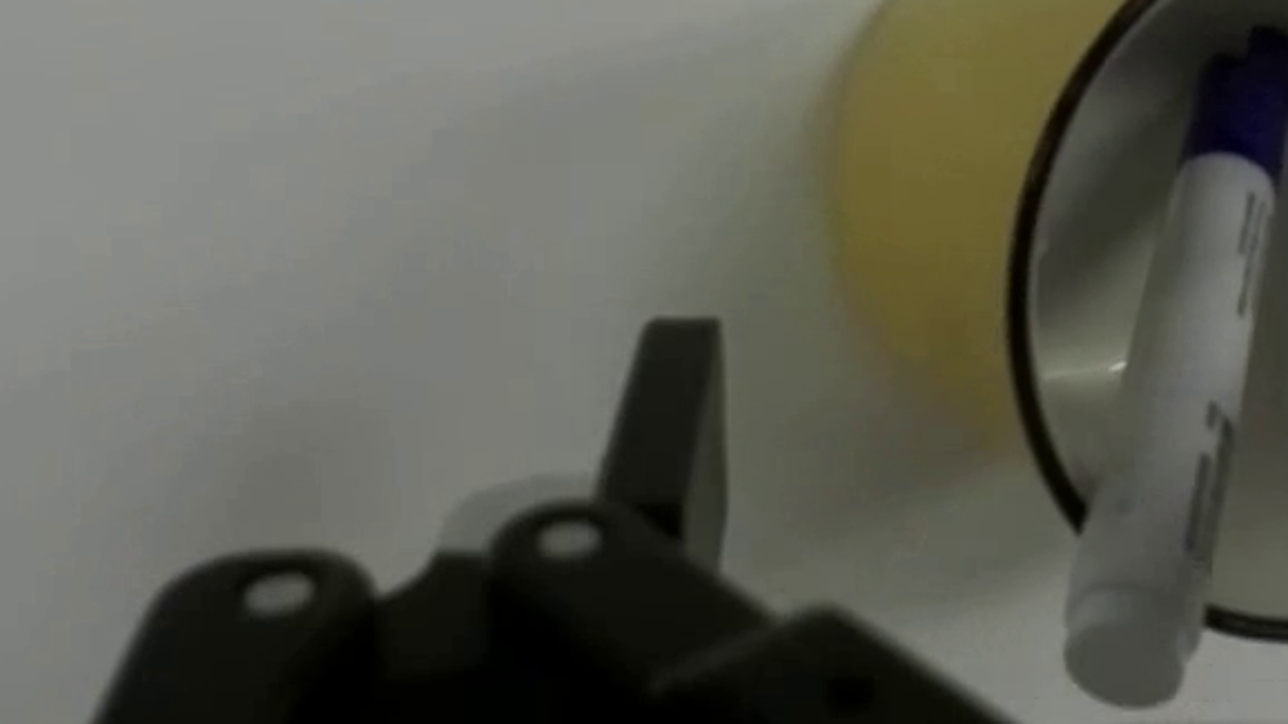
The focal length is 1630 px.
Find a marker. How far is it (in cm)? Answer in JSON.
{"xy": [1137, 591], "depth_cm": 17.3}
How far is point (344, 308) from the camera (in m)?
0.236
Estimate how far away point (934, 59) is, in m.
0.224
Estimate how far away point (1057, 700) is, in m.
0.288
